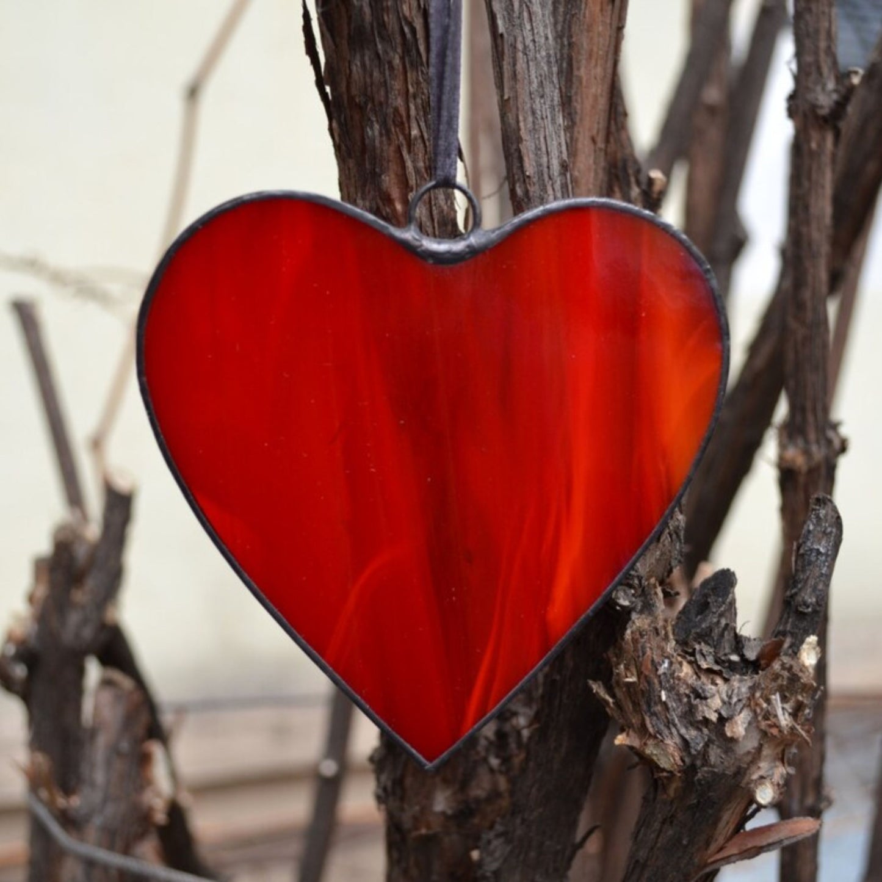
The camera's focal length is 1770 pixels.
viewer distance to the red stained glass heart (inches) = 11.2
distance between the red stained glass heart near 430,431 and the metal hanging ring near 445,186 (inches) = 1.5
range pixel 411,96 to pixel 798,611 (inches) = 4.1
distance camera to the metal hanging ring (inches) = 10.9
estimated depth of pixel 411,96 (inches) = 11.5
